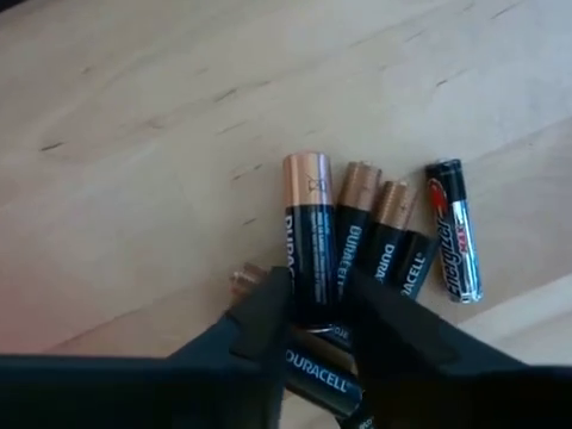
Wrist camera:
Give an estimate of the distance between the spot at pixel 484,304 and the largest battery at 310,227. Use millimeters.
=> About 65 mm.
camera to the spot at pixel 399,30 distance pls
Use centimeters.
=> Somewhere near 11.5 cm.
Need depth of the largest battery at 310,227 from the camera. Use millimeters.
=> Maybe 101 mm.
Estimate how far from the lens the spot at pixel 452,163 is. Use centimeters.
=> The camera is 11.1 cm from the spot at pixel 452,163.
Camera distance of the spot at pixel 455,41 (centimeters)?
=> Its depth is about 11.6 cm.
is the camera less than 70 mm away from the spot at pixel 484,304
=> Nope
